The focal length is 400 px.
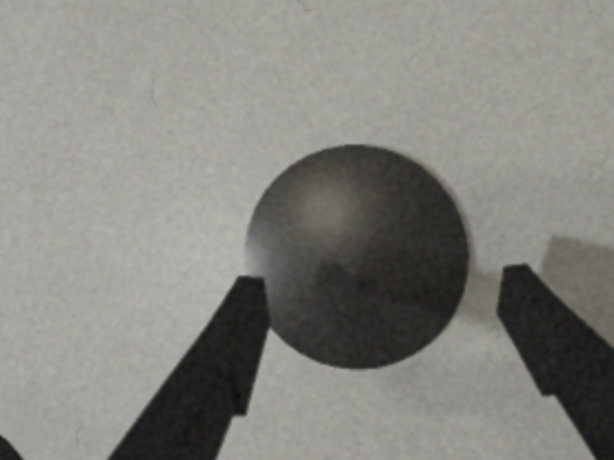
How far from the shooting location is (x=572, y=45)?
5.00 inches

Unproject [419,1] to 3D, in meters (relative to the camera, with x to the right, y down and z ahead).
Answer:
(0.047, -0.097, 0.146)

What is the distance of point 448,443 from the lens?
148mm

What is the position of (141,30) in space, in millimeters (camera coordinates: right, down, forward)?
(-94, -107, 189)

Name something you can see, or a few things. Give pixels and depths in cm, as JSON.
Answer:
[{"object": "coaster", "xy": [359, 256], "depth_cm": 15.3}]

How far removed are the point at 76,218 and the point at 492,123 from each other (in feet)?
0.71

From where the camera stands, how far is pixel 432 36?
14.5 cm

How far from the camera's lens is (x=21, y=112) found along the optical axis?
223 mm

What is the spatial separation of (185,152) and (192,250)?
4.5 cm

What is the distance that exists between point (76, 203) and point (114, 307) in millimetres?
63

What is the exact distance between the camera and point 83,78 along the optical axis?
202 mm

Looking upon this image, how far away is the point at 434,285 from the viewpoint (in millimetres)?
145

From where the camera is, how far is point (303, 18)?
0.16 m

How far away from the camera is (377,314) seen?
0.498 ft
